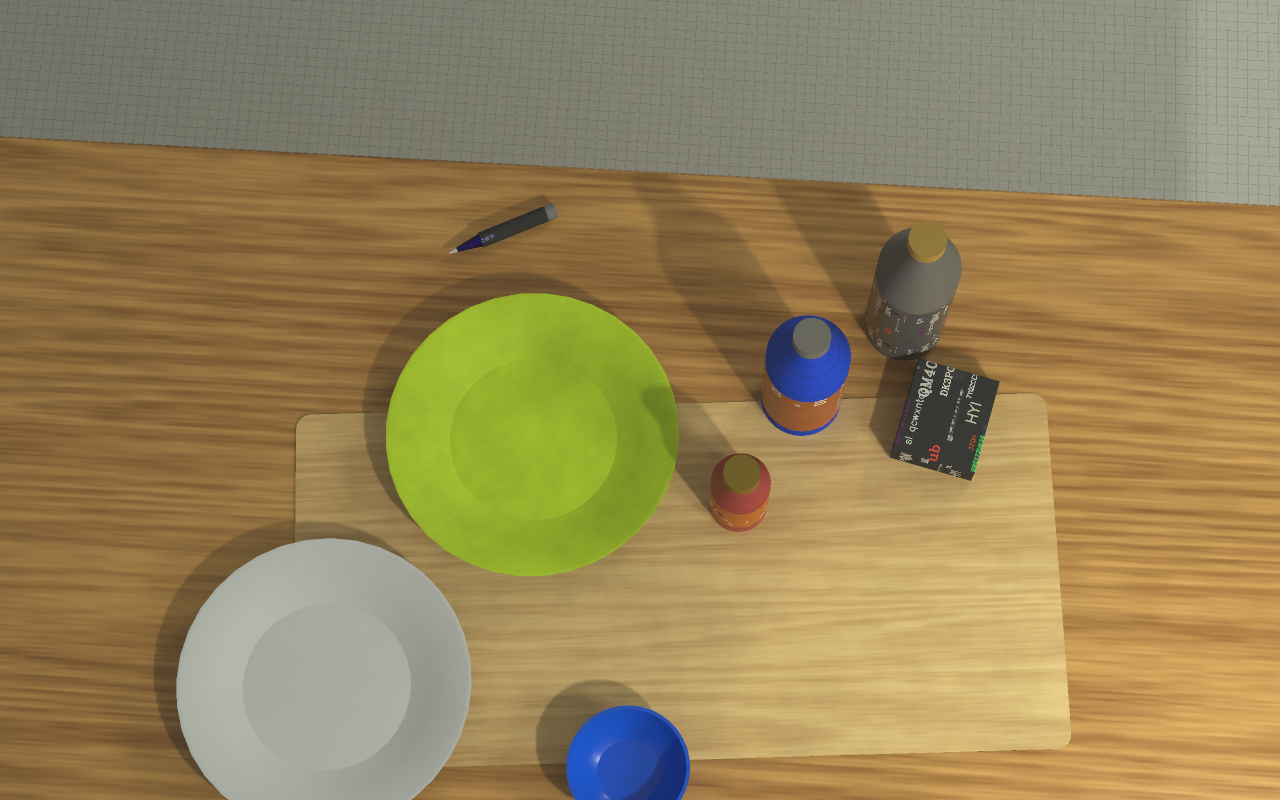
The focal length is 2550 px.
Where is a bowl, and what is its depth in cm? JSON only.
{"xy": [628, 757], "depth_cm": 206.8}
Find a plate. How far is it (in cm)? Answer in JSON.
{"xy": [324, 677], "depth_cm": 208.8}
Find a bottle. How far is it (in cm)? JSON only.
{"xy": [805, 375], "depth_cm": 201.6}
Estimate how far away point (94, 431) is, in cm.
215.4
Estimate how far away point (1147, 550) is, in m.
2.117
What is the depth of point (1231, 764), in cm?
206.7
